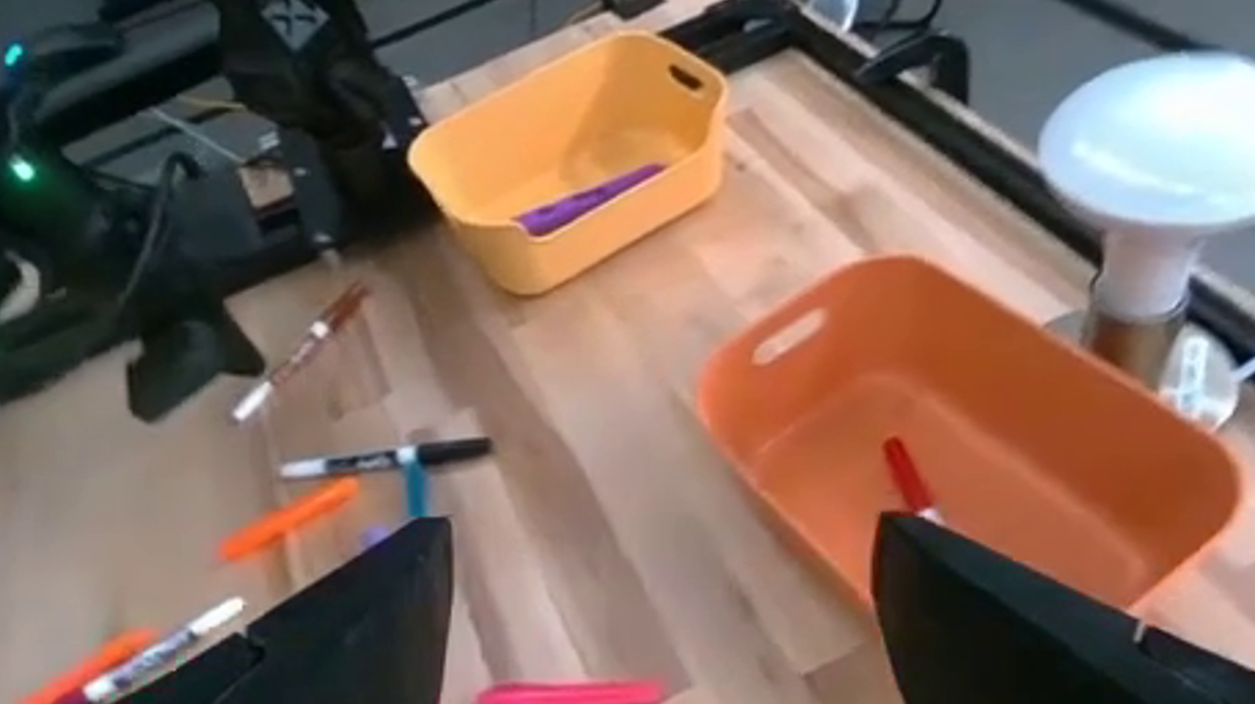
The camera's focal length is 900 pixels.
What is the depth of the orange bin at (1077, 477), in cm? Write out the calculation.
Actual size ≈ 21.0 cm
Opposite edges: (750, 329), (1146, 593)
Apparent size = sqrt((1146 - 750)^2 + (593 - 329)^2) = 476 px
Distance from the camera = focal length * actual size / apparent size = 900 * 21.0 / 476 = 39.7 cm
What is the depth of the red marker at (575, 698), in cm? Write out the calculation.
Actual size ≈ 8.7 cm
Opposite edges: (477, 700), (661, 697)
Apparent size = sqrt((661 - 477)^2 + (700 - 697)^2) = 184 px
Distance from the camera = focal length * actual size / apparent size = 900 * 8.7 / 184 = 42.6 cm
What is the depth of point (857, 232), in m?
0.582
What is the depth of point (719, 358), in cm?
43.5
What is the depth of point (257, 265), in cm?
69.3
